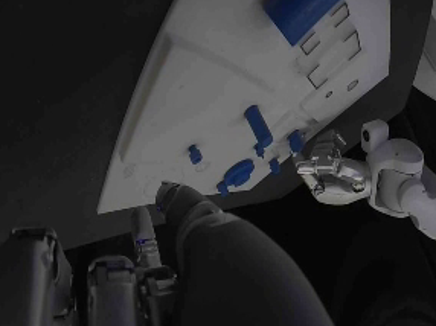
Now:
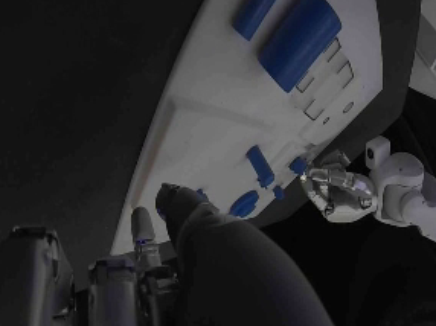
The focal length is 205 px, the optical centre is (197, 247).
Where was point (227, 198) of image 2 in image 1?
[222, 163]
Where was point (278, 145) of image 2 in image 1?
[278, 111]
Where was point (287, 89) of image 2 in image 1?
[292, 41]
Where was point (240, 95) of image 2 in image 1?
[241, 46]
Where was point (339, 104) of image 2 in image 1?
[343, 78]
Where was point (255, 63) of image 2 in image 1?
[259, 12]
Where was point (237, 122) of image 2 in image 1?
[236, 74]
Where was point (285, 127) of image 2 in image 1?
[287, 93]
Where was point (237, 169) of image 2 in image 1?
[234, 129]
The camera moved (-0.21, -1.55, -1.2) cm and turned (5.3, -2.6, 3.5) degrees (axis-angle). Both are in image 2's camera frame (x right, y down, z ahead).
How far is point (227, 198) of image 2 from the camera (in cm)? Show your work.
In image 1: (222, 163)
Lens distortion: too large to triangulate
Estimated depth ≈ 31.8 cm
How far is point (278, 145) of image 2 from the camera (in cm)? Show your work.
In image 1: (278, 111)
Lens distortion: too large to triangulate
Estimated depth ≈ 25.9 cm
